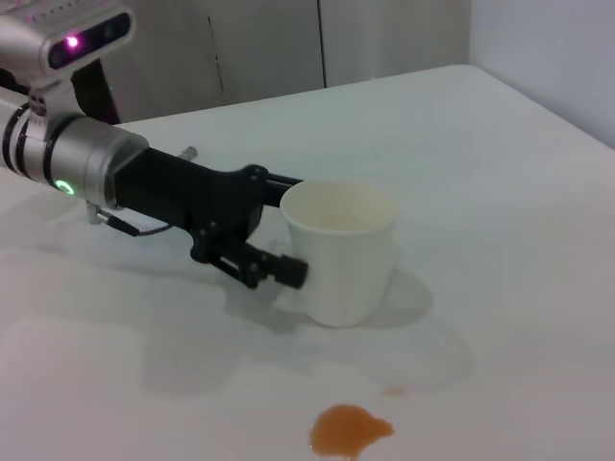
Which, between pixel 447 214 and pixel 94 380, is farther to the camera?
pixel 447 214

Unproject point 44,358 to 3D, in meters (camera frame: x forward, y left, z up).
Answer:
(0.399, 0.183, -0.086)

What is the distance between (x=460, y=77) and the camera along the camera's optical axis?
793 millimetres

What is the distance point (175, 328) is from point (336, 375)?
0.123 metres

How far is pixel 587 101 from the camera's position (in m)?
0.633

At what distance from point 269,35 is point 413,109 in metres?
1.305

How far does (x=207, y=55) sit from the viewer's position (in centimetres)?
186.6

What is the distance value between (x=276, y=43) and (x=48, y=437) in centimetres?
173.0

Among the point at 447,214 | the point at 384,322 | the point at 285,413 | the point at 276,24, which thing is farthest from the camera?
the point at 276,24

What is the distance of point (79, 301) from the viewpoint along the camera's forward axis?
0.448 metres

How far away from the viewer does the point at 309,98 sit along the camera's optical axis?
2.511 ft

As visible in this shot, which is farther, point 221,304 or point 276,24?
point 276,24

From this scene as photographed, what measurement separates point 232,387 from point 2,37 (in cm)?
24.7

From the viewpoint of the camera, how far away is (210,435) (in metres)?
0.339

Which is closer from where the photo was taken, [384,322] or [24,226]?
[384,322]

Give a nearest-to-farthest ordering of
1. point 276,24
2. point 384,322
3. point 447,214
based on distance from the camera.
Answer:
1. point 384,322
2. point 447,214
3. point 276,24

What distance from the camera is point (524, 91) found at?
29.06 inches

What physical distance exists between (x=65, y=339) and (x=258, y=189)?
175 mm

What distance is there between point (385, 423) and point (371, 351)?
0.057 meters

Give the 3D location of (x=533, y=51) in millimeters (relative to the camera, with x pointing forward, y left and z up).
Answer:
(702, -262, 216)

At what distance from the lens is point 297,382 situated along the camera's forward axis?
1.205 ft

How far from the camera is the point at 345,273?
369 millimetres

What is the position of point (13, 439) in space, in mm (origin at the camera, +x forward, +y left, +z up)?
(345, 177, -122)
